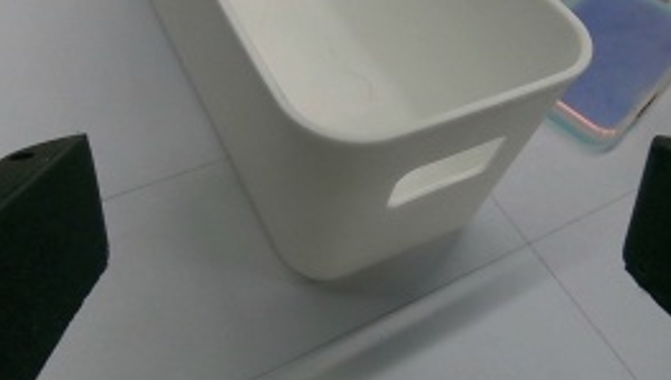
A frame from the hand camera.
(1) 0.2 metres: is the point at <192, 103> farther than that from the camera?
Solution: yep
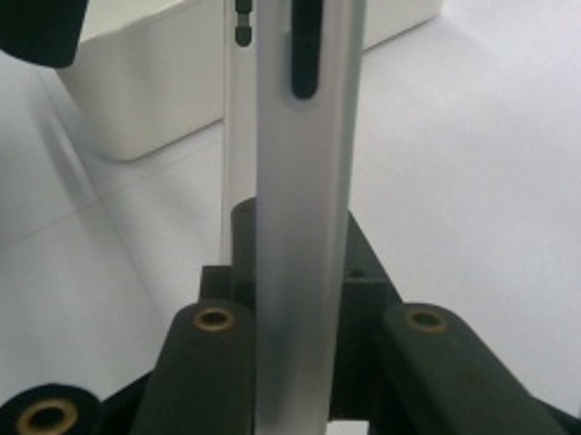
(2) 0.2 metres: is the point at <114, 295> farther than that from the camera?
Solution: yep
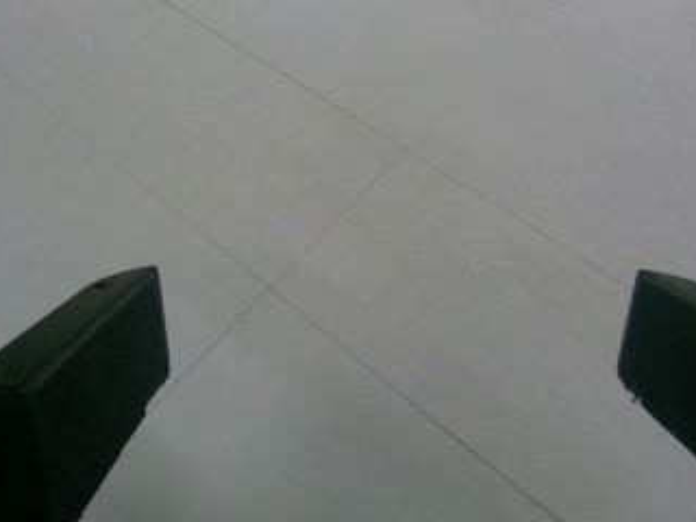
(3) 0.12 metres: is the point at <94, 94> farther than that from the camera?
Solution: yep
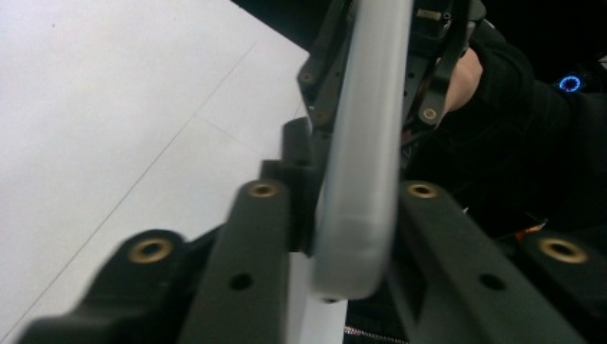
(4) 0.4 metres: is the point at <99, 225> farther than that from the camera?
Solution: nope
